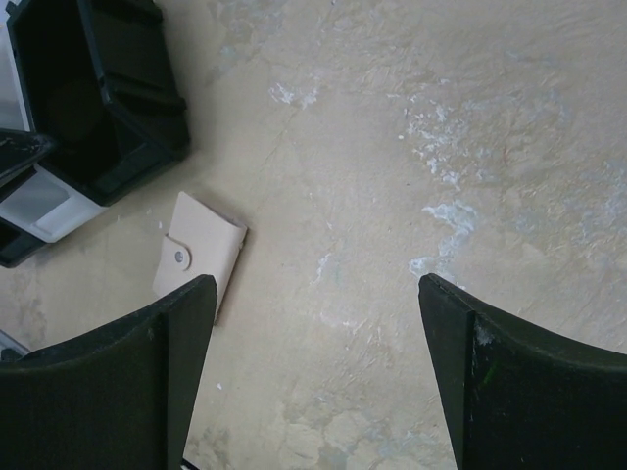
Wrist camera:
distance between the card holder at column 199, row 255 and the surface at column 278, row 389 (centimetres): 13.1
the card holder at column 199, row 255 camera distance (centimetres): 33.0
the surface at column 148, row 454–the surface at column 4, row 154 distance (centimetres): 32.2
